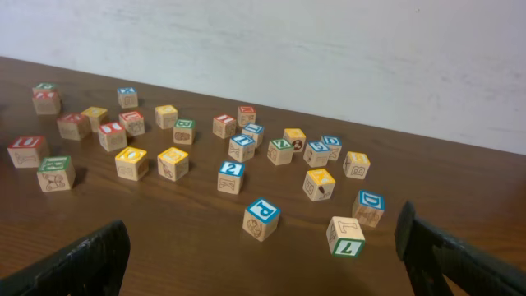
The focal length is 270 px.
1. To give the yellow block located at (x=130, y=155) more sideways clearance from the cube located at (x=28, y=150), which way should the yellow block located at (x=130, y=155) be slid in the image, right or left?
right
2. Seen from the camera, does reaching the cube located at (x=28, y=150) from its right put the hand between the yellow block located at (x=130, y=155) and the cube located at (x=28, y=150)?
yes
